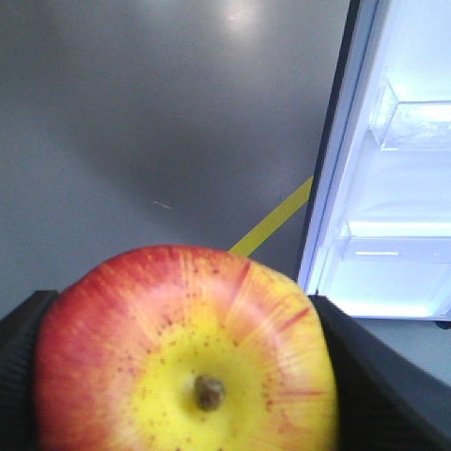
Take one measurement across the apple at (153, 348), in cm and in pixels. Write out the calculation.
Real size ≈ 6.0 cm
Edges: (36, 348), (326, 348)
Apparent size = 326 − 36 = 290 px
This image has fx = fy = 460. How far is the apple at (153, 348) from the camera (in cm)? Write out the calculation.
Distance = focal length × real size / apparent size = 460 × 6.0 / 290 = 9.5 cm
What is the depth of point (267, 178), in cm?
154.1
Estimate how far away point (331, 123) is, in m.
0.702
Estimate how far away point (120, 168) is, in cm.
162.1
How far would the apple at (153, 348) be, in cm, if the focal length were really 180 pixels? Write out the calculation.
Distance = focal length × real size / apparent size = 180 × 6.0 / 290 = 3.7 cm
